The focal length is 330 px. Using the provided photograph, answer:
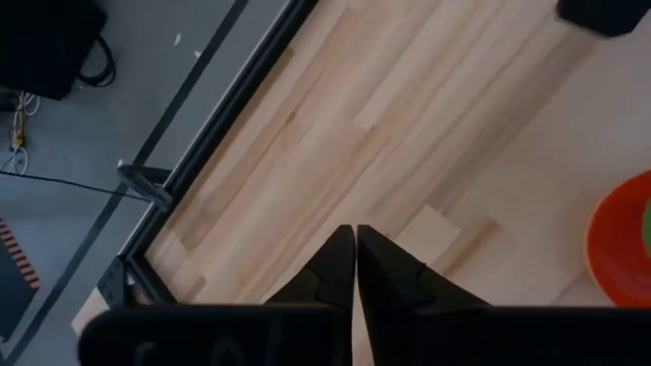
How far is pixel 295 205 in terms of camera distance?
1.278 ft

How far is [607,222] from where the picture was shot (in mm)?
268

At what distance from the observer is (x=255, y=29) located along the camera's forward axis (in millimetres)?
1344

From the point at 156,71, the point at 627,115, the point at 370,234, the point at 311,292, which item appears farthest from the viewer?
the point at 156,71

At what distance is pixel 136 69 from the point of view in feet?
5.174

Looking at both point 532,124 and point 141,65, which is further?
point 141,65

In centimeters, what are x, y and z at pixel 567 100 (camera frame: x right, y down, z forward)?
(21.7, -7.9, 29.6)

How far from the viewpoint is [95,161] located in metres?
1.643

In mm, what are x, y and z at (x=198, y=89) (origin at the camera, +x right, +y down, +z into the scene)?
(-564, -423, 1432)

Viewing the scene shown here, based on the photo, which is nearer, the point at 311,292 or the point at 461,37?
the point at 311,292

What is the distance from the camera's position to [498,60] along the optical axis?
322mm

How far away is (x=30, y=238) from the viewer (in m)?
1.787

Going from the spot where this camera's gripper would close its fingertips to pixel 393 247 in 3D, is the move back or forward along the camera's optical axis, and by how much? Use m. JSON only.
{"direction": "back", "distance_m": 0.024}

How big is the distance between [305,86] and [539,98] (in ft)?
0.818

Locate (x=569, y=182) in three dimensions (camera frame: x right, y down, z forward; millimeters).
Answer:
(212, -4, 287)

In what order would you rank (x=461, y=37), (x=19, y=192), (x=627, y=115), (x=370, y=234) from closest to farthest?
1. (x=370, y=234)
2. (x=627, y=115)
3. (x=461, y=37)
4. (x=19, y=192)

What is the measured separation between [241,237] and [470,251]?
0.265m

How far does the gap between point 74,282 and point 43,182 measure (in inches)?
23.94

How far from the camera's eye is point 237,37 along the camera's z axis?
4.514ft

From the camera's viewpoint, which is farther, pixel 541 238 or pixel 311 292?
pixel 541 238

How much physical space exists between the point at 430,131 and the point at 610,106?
151 millimetres

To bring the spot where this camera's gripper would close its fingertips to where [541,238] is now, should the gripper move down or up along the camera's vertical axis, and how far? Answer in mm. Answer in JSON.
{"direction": "down", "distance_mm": 27}

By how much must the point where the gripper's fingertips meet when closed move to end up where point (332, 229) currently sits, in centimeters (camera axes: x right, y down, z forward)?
(-0.6, 2.8, 26.0)

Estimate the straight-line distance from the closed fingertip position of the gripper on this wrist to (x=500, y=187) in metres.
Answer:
0.251

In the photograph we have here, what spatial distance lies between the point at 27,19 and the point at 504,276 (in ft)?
6.708

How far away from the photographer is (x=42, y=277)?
67.71 inches

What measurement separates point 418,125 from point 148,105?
1.559 meters
